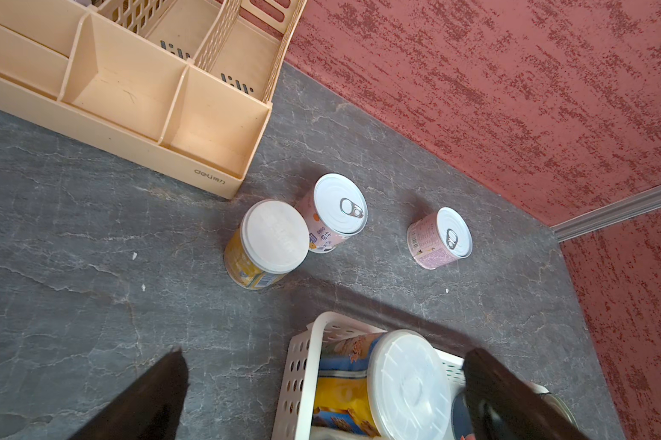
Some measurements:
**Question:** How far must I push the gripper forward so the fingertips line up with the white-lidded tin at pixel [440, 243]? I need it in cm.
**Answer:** That'd be 28.1 cm.

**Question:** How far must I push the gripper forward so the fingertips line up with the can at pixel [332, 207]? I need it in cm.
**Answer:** That'd be 23.1 cm.

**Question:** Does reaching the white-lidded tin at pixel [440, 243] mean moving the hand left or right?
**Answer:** Going by the photo, right.

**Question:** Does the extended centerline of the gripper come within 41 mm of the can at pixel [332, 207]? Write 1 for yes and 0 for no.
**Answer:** 0

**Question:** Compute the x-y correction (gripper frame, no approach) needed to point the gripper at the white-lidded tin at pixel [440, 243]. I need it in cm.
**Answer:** Go 16.7 cm to the right and 14.9 cm down.

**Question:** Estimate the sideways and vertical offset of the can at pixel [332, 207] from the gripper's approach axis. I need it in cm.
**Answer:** Aligning the claw with the can at pixel [332, 207] in the gripper's own frame takes 0.9 cm to the right and 6.8 cm down.

